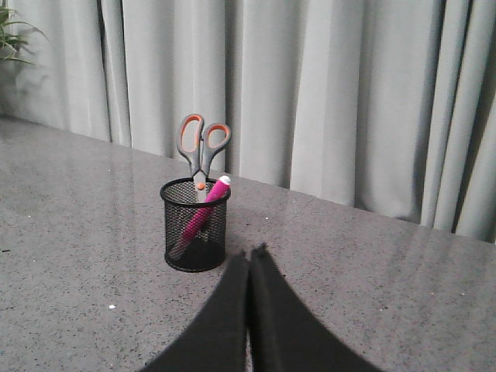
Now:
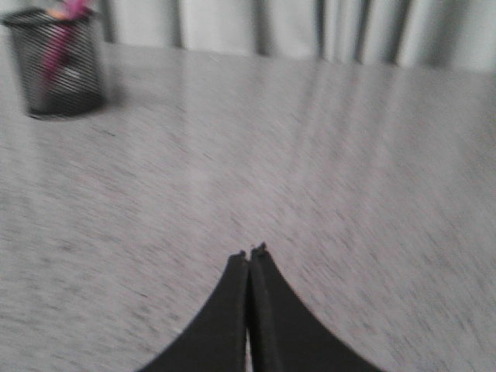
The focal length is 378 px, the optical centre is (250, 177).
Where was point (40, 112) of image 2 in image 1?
[177, 262]
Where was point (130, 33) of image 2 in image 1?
[246, 170]
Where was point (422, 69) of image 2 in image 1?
out of view
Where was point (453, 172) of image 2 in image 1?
out of view
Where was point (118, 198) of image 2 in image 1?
out of view
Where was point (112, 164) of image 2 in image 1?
hidden
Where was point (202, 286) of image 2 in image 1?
out of view
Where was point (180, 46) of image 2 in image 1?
[285, 185]
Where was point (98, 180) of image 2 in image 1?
hidden
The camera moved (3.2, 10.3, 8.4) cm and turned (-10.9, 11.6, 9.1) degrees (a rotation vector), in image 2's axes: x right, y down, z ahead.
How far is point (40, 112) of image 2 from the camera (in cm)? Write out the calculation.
In image 1: (177, 262)
Lens distortion: small
Without the rotation = (177, 262) rotated by (10.9, -11.6, -9.1) degrees = (106, 208)
Disparity in y = 208 - 112 = 96 px
Pixels from centre = 208 - 177 = 31 px
Depth = (focal length × move down - pixels from centre × move ahead) / disparity = (378 × 10.3 - 31 × 8.4) / 96 = (3893.4 - 260.4) / 96 = 3633 / 96 = 37.8 cm
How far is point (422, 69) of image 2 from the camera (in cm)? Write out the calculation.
In image 1: out of view, so can't triangulate
Depth by eye ≈ 56.6 cm
